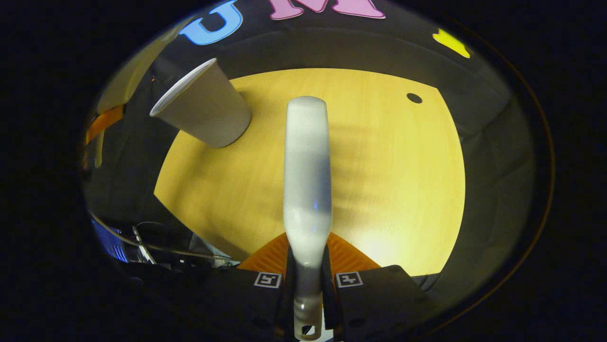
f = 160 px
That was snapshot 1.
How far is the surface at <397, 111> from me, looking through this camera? 19.4 centimetres.
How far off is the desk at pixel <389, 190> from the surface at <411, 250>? 10.4 centimetres.
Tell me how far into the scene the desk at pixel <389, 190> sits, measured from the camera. 17.2 centimetres.
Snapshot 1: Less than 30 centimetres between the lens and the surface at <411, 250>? Yes.
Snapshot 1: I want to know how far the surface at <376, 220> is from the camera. 16.6 centimetres.
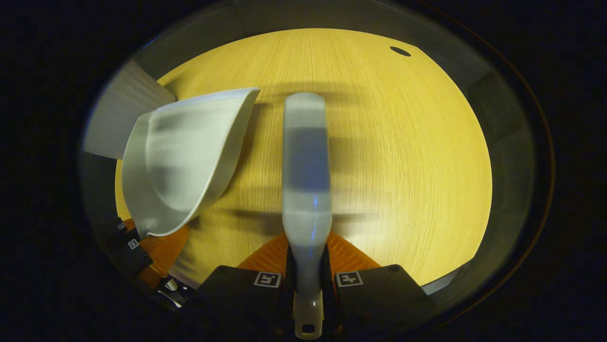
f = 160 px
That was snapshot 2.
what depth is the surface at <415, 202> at 13.7 centimetres.
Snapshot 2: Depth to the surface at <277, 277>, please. 6.3 centimetres.
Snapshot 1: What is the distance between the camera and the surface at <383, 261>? 14.6 centimetres.
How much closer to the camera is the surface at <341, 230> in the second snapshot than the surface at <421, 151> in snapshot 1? 3.3 centimetres.
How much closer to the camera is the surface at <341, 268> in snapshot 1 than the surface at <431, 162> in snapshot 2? 6.1 centimetres.
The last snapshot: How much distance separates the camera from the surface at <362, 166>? 14.3 centimetres.
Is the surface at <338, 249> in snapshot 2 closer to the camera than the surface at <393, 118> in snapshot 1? Yes.
